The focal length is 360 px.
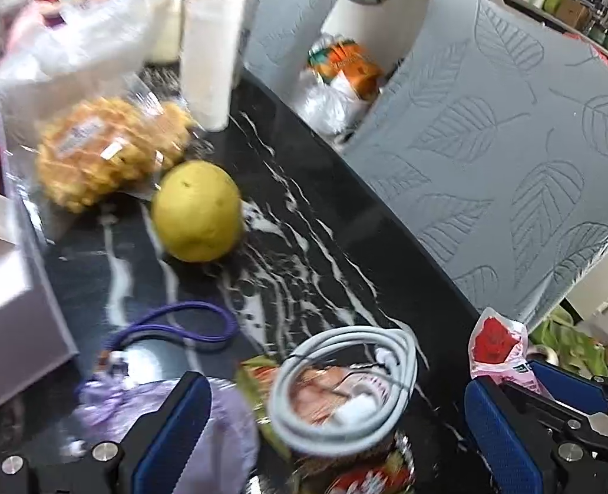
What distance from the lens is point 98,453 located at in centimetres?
6.7

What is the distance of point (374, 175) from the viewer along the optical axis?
0.536 metres

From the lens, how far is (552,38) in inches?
14.40

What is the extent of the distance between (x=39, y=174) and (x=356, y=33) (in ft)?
6.982

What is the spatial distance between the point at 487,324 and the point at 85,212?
10.68 inches

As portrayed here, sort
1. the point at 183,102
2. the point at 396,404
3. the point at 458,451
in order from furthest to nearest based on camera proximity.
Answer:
the point at 183,102 > the point at 458,451 > the point at 396,404

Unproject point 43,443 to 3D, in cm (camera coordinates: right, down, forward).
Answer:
(-13.1, 9.1, 12.3)

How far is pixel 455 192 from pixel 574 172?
165 mm

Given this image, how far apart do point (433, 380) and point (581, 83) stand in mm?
437

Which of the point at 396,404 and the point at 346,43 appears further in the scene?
the point at 346,43

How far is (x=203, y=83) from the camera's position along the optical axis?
0.940ft

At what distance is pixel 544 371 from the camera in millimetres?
162

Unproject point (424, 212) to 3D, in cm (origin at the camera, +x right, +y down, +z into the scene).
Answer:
(16.5, -4.9, 47.9)

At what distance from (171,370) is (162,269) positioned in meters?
0.065

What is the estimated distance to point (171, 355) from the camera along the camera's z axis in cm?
17.3

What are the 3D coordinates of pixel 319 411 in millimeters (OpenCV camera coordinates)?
(5, 61, 124)

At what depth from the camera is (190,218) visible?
0.181 metres

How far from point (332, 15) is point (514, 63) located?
1.700 m

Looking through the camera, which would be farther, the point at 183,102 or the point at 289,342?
the point at 183,102

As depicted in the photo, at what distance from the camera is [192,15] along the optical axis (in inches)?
9.63

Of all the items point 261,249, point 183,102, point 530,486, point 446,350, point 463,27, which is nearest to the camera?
point 530,486

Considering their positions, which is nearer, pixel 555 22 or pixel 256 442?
pixel 256 442

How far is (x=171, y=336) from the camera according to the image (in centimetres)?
18.0
